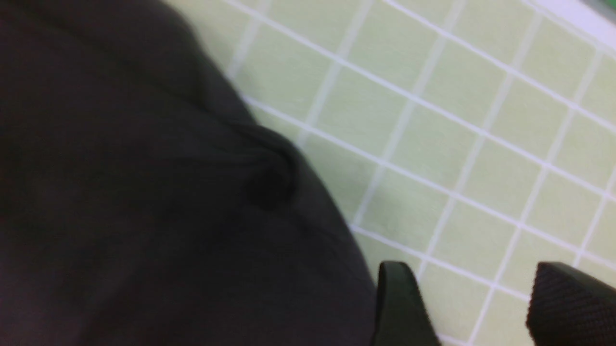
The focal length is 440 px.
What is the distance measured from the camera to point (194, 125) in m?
0.218

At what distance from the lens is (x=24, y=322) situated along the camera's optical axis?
20.6 cm

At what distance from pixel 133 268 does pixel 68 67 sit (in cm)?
10.0

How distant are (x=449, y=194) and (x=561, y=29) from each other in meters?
0.119

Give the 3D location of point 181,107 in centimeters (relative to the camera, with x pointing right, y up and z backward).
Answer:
(-6.7, 3.6, -21.6)

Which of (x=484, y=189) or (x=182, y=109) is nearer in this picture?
(x=182, y=109)

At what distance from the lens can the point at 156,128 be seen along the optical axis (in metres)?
0.214

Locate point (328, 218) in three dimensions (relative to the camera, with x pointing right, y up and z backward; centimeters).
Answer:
(0.7, -2.0, -23.7)

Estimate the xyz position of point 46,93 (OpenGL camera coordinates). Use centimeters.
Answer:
(-12.5, 4.0, -20.3)

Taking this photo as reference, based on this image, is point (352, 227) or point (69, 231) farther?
point (352, 227)

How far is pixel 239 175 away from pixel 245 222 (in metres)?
0.025

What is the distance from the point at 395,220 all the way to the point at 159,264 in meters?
0.127

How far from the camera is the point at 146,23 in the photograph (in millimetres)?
209

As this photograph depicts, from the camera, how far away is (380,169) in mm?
242

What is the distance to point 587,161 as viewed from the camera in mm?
269

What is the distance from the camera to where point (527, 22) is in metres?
0.253

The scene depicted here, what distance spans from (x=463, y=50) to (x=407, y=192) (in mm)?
86

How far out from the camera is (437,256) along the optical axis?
0.831 ft

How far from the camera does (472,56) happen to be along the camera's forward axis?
24.8 centimetres

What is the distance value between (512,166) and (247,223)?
6.22 inches

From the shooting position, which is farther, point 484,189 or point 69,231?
point 484,189
